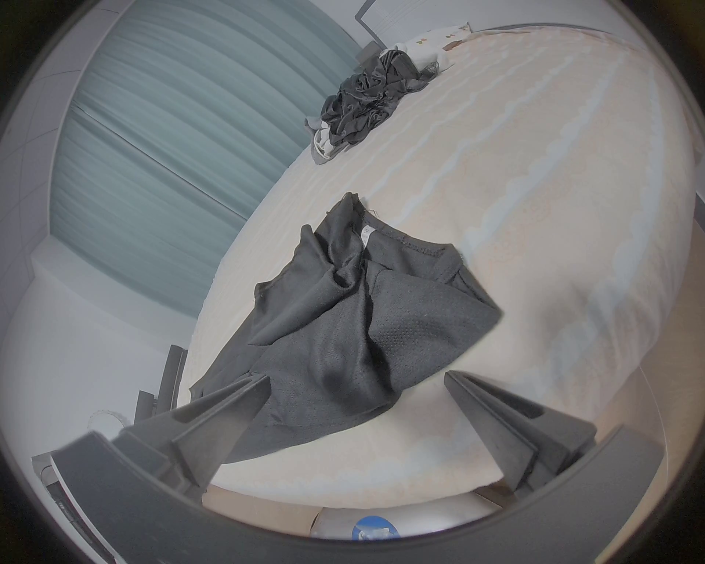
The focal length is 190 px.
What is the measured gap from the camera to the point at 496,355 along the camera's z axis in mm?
73

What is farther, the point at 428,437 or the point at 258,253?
the point at 258,253

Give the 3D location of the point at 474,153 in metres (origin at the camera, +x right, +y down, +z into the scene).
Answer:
(0.108, -0.114, 0.130)

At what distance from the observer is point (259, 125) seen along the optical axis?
3.606 feet

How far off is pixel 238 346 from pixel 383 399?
0.264 m

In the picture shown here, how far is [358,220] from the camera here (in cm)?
19.5

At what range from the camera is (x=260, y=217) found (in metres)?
0.794

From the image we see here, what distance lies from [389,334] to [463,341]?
39 millimetres

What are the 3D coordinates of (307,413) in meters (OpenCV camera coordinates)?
(-0.030, 0.088, 0.111)

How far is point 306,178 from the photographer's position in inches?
19.61

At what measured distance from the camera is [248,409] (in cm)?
6.7

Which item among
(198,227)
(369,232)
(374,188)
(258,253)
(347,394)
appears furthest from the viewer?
(198,227)

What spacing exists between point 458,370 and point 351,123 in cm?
45.9

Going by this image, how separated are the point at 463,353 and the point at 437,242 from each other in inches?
2.96

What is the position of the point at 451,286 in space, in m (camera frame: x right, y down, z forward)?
(0.054, 0.002, 0.096)

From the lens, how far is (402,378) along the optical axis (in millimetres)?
89

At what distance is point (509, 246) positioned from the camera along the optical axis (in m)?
0.087

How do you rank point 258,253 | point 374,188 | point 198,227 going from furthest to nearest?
1. point 198,227
2. point 258,253
3. point 374,188

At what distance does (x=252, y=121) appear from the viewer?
1063 mm

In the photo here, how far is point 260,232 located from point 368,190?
0.503 meters

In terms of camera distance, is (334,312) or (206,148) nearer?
(334,312)

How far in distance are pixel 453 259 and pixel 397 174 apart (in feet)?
0.474

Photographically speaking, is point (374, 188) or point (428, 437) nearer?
point (428, 437)
